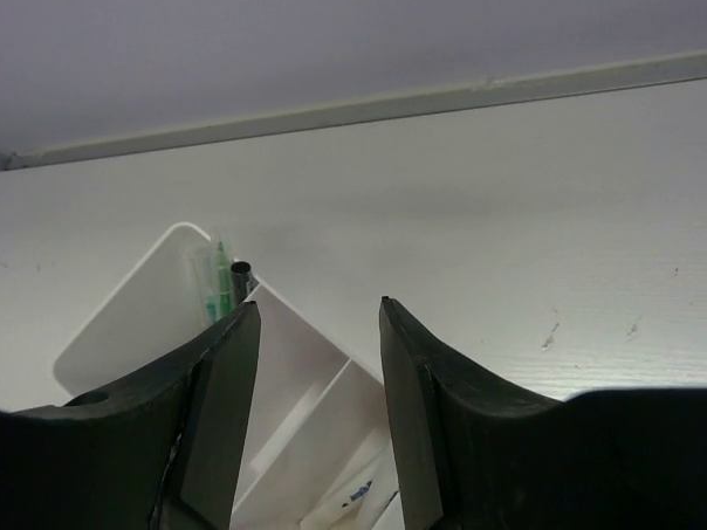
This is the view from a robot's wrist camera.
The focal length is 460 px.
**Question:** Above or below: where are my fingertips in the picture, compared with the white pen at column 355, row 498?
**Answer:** Above

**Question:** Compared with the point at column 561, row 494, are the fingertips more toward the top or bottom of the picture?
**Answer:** Top

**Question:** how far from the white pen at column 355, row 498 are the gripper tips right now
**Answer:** Roughly 13.0 centimeters

